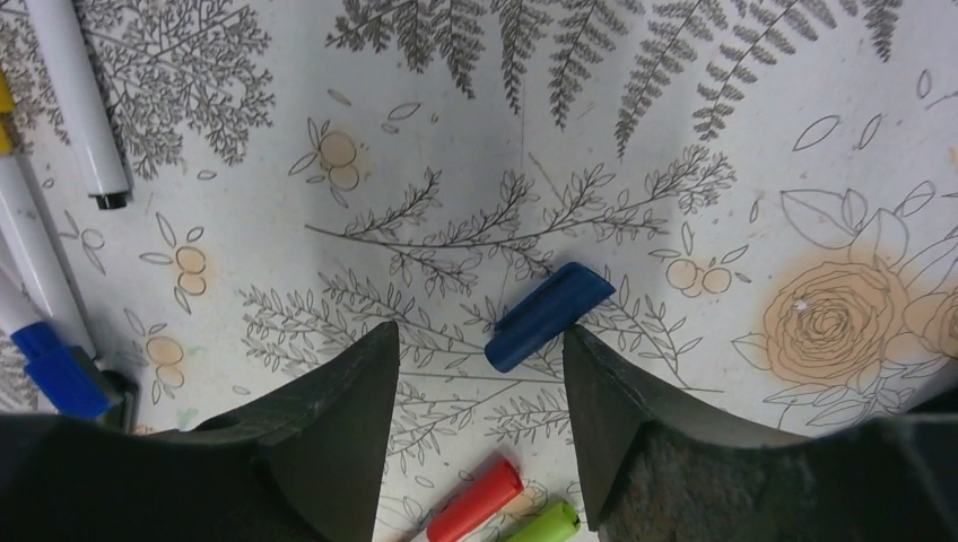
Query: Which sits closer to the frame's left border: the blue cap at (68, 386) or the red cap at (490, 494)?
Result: the blue cap
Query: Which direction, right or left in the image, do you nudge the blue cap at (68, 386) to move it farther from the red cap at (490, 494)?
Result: left
